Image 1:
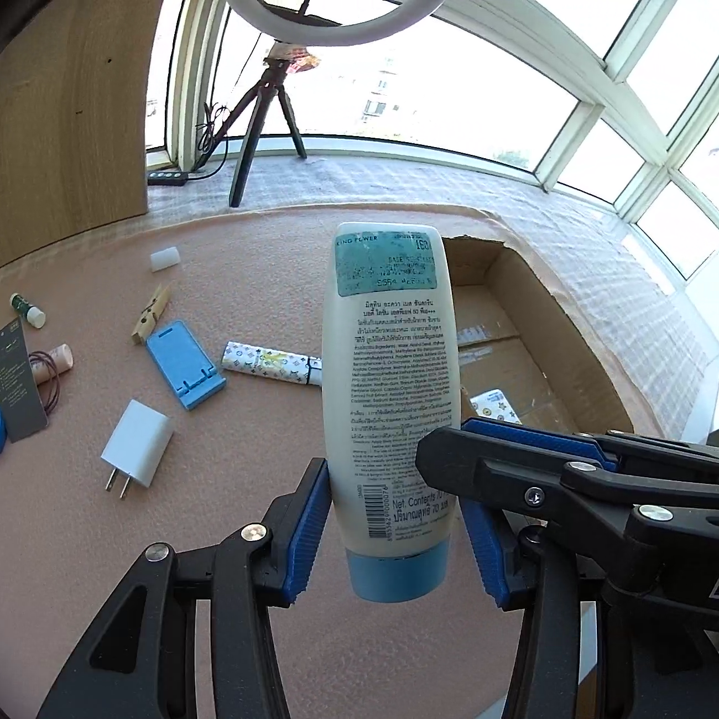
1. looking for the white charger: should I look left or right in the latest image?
left
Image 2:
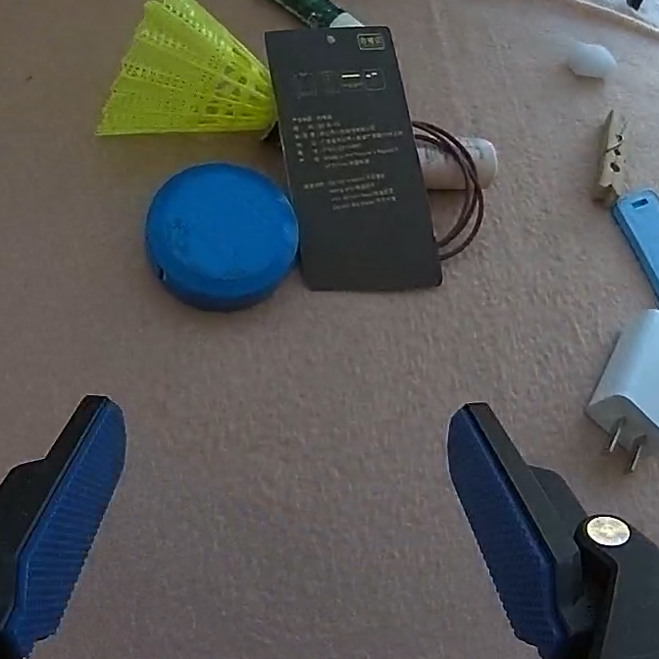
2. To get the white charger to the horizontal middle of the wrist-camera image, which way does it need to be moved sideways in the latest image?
left
